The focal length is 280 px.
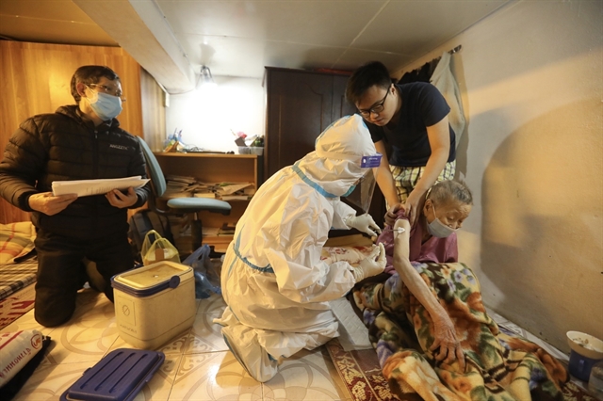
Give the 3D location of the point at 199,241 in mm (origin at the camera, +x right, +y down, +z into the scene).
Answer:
(-758, 304, 2059)

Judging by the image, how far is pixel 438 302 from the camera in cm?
100

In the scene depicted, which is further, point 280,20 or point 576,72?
point 280,20

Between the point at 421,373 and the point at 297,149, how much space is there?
1925 mm

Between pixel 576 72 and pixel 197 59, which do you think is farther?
pixel 197 59

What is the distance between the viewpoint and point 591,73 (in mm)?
1172

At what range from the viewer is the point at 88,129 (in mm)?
1392

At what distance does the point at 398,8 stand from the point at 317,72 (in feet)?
3.05

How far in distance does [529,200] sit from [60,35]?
334 cm

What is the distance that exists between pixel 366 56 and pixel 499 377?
2.26 m

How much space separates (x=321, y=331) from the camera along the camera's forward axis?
1.17m

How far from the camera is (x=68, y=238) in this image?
1374 millimetres

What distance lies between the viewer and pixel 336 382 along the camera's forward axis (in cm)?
104

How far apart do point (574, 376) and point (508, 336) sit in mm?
263

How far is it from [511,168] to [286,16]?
1577 mm

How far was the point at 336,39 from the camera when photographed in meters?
2.01

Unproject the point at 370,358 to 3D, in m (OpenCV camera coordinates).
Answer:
(0.28, 0.65, 1.14)

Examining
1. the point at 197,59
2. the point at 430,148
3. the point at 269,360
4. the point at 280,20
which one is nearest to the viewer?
the point at 269,360

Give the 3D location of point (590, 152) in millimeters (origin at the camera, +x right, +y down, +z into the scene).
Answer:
(1232, -207, 1185)

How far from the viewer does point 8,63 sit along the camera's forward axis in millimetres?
2174

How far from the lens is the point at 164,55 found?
1.91m

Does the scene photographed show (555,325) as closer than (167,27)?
Yes

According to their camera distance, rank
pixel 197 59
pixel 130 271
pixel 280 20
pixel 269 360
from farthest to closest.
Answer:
pixel 197 59
pixel 280 20
pixel 130 271
pixel 269 360
